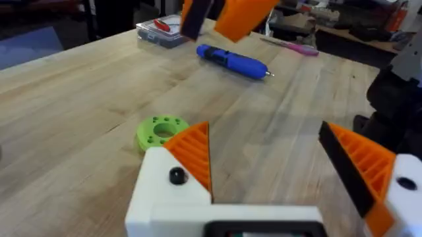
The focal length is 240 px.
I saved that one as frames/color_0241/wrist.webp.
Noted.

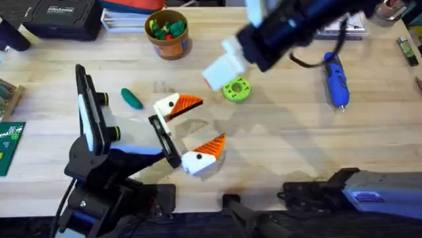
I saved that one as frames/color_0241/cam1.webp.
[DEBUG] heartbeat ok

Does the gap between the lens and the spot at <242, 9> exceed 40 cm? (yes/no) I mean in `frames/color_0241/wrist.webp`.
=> No
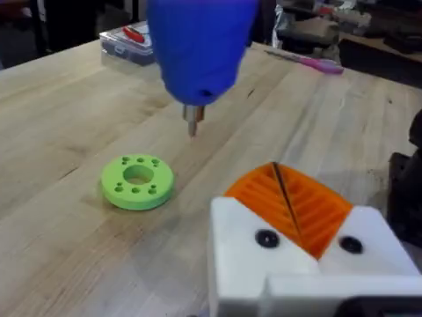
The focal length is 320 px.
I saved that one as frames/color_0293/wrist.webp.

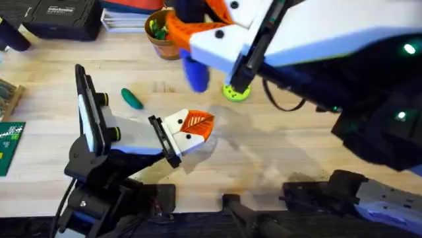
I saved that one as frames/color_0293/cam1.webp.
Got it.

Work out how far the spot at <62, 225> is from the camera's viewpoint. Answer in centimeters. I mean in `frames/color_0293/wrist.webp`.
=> Approximately 33.9 cm
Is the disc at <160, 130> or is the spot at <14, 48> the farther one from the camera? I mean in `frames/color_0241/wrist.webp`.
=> The spot at <14, 48>
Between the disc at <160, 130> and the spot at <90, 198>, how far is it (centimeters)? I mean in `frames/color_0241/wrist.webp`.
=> Approximately 15.2 cm
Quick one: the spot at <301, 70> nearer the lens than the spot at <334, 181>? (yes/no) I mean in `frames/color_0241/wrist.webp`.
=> No
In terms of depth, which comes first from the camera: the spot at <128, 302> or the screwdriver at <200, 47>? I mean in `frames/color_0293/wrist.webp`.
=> The screwdriver at <200, 47>
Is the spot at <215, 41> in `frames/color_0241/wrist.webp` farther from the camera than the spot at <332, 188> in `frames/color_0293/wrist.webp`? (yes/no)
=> Yes
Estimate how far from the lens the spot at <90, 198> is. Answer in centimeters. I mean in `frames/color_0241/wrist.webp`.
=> Approximately 30.7 cm
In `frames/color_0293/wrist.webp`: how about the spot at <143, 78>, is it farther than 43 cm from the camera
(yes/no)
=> Yes
